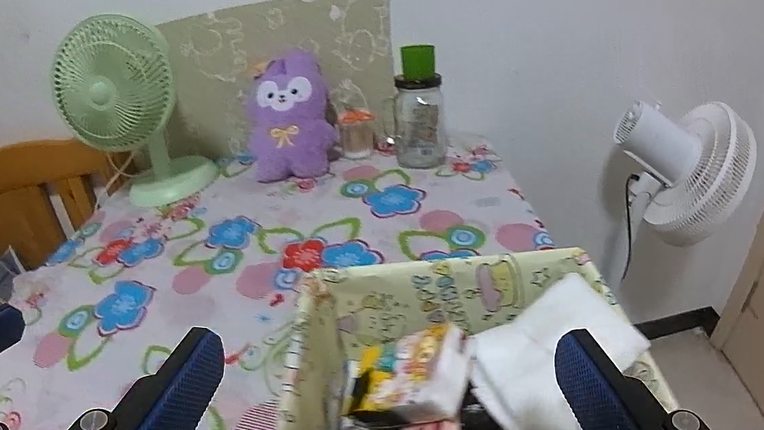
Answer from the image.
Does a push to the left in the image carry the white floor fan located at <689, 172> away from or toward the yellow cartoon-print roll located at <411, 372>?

toward

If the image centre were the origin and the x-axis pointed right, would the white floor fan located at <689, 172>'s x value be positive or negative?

positive

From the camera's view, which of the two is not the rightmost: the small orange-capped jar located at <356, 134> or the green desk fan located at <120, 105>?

the green desk fan

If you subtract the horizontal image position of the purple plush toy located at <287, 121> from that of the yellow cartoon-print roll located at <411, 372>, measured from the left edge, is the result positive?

yes

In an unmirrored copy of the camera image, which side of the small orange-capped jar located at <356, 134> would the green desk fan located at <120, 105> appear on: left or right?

left

